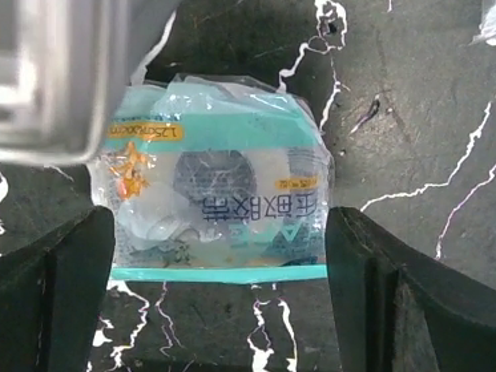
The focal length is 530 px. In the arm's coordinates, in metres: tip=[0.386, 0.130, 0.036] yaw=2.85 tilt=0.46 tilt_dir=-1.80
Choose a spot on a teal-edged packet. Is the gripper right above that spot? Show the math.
Teal-edged packet: at (212, 170)
Spot straight below the gripper: (220, 199)
Gap right in the picture ≈ -0.003 m
Gap up in the picture ≈ 0.010 m
Picture right, in the arm's axes = (cos(yaw), sin(yaw)) = (cos(2.85), sin(2.85)) = (-0.958, 0.287)
Picture up, in the arm's axes = (-sin(yaw), cos(yaw)) = (-0.287, -0.958)
Move = gap right * picture right + gap up * picture up = -0.003 * (-0.958, 0.287) + 0.010 * (-0.287, -0.958) = (0.000, -0.010) m
Goal = tip + move = (0.386, 0.130) + (0.000, -0.010) = (0.386, 0.120) m
Length of the move = sqrt(0.000^2 + (-0.010)^2) = 0.010 m
Lined up (within 0.02 m)? 0.010 < 0.02, so yes
